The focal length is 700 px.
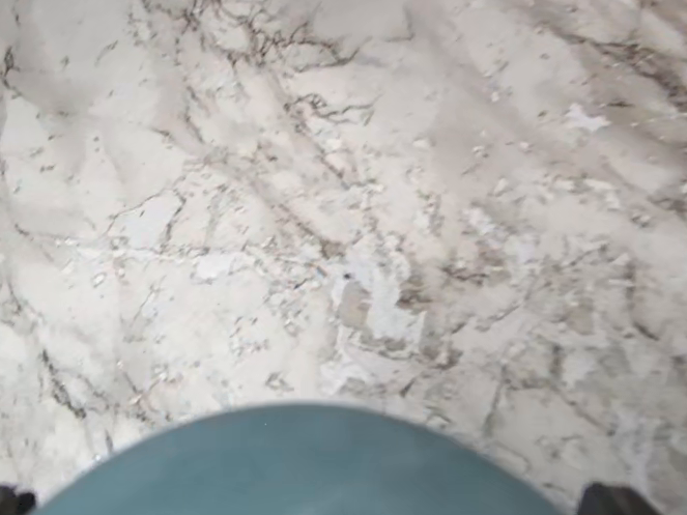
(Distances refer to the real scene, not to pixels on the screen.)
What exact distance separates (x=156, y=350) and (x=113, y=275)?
3.5cm

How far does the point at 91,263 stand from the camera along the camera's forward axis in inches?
10.40

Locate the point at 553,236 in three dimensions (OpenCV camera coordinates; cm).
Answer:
(6.9, -0.8, 24.2)

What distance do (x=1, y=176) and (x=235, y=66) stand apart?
0.110 meters

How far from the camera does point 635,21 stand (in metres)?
0.268

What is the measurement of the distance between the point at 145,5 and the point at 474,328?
0.204 metres

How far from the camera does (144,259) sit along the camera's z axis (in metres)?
0.262

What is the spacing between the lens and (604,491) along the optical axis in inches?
3.62

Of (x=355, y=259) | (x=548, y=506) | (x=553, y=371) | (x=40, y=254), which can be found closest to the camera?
(x=548, y=506)

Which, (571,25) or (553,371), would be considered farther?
(571,25)

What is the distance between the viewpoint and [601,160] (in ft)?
0.817

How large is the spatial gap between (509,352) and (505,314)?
1.2 centimetres

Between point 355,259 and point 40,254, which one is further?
point 40,254

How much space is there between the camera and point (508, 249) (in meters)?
0.242

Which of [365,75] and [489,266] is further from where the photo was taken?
[365,75]

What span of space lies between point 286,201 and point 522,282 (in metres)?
0.087

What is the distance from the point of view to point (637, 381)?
22.2cm

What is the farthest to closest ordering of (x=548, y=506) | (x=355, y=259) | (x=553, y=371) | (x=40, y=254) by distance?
1. (x=40, y=254)
2. (x=355, y=259)
3. (x=553, y=371)
4. (x=548, y=506)

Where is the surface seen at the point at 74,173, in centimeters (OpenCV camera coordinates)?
(-11.3, -3.3, 28.2)

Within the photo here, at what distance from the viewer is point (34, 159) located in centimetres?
28.8

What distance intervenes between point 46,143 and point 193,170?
0.072m

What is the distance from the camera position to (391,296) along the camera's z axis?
24.2 centimetres

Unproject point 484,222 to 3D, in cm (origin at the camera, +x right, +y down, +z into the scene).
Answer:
(4.8, -1.3, 24.7)
